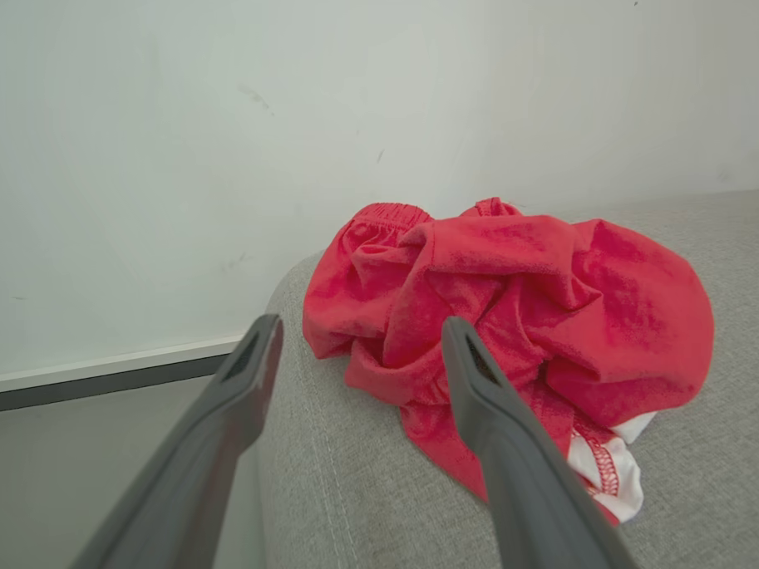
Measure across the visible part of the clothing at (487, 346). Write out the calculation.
Actual size ≈ 17.1 cm
Edges: (304, 308), (697, 391)
Size in pixels = √((697 - 304)² + (391 - 308)²) = 402 px
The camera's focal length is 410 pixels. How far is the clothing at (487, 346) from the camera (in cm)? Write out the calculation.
Depth = focal length · actual size / size in pixels = 410 · 17.1 / 402 = 17.4 cm
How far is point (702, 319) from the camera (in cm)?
16.1
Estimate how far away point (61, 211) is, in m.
0.49
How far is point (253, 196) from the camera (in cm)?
54.9
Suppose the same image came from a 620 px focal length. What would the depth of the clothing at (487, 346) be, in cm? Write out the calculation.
Depth = focal length · actual size / size in pixels = 620 · 17.1 / 402 = 26.4 cm
